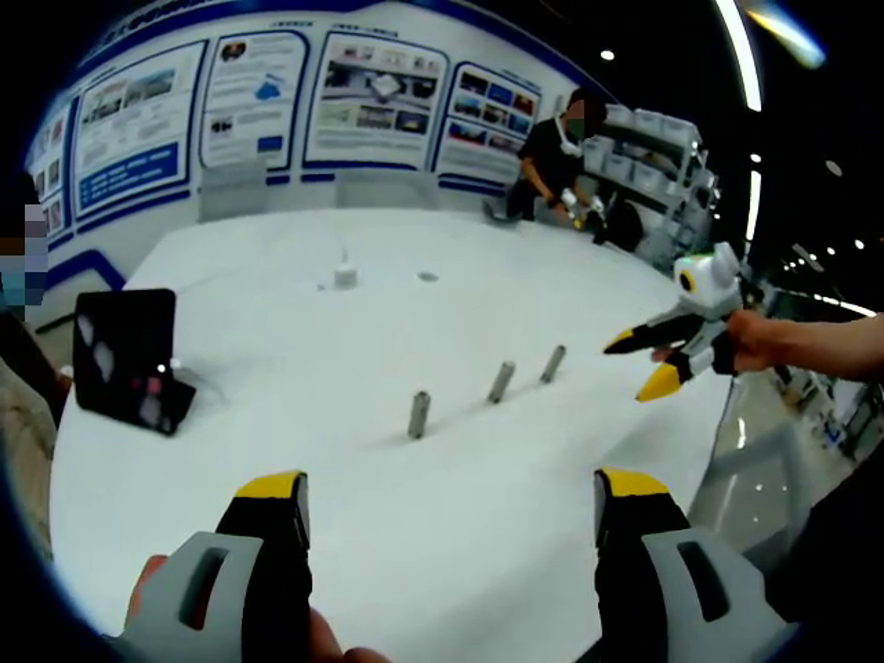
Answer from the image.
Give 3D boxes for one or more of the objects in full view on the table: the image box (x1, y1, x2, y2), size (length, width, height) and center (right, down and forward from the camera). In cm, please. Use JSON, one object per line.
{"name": "small metal cylinder", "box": [407, 391, 431, 439], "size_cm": [1.4, 0.9, 5.6], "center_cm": [-2.2, 8.1, 26.1]}

